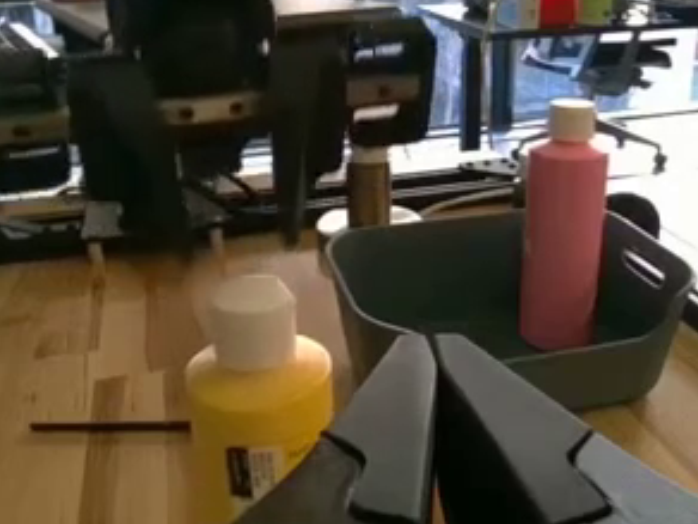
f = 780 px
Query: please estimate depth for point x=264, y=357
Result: About 9.7 in.
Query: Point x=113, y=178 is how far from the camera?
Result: It's 11.4 in away.
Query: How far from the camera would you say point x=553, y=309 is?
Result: 20.0 in from the camera.
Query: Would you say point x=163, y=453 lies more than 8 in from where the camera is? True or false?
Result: True
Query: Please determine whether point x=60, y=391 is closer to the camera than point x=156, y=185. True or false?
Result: False
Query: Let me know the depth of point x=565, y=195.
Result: Looks like 18.6 in.
